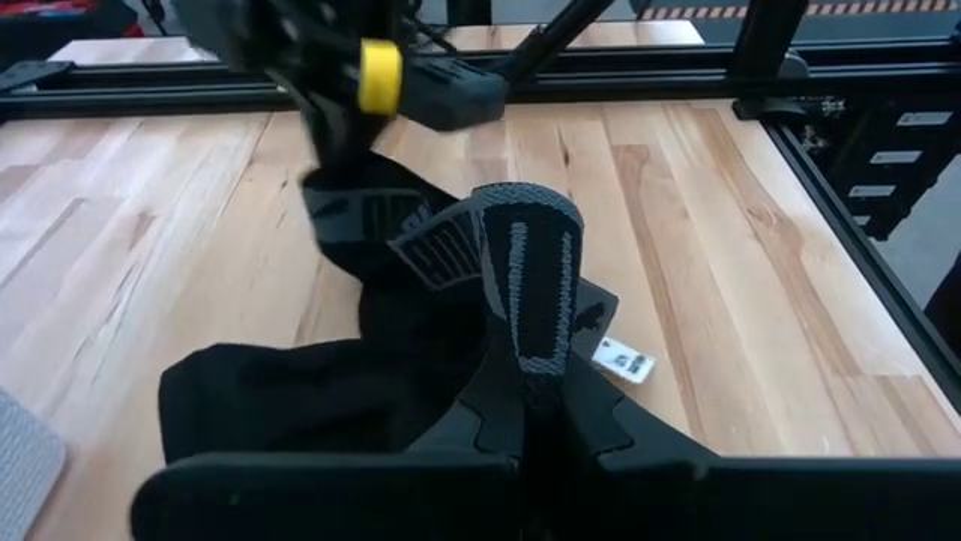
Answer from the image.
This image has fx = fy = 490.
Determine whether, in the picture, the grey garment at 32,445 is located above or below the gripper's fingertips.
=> below
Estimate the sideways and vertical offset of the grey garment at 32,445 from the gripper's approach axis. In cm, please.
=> left: 22.2 cm / down: 9.7 cm
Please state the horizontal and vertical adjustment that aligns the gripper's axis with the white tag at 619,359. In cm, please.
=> right: 6.6 cm / down: 8.5 cm
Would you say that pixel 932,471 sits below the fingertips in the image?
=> yes
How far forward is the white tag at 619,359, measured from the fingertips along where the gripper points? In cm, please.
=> 14.9 cm
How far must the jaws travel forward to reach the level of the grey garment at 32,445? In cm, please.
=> 8.8 cm
